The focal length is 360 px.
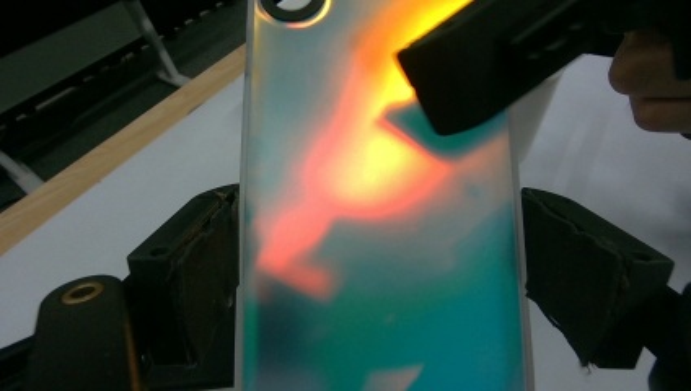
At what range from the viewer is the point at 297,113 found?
3.51 inches

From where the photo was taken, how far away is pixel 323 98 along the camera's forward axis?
3.55 inches

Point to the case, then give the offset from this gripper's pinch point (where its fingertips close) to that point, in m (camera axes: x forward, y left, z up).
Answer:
[383,245], offset (-0.029, 0.000, -0.004)

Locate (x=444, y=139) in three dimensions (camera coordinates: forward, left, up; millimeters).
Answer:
(89, -25, 14)

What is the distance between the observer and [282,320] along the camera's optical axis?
82 mm

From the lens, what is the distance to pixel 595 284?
64mm

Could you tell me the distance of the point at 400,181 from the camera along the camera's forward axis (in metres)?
0.09

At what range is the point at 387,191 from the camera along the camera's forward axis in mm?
86

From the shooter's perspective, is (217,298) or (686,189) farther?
(686,189)

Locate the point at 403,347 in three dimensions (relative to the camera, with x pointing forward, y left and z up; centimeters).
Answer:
(8.3, -1.4, -3.6)

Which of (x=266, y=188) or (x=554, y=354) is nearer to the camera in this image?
(x=266, y=188)

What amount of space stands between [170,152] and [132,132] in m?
0.11

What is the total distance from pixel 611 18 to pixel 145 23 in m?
1.85

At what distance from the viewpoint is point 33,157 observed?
150.3cm

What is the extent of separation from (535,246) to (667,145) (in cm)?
32.5

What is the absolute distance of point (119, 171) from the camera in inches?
14.80

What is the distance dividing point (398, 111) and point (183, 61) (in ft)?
7.03

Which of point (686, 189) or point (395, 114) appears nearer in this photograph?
point (395, 114)
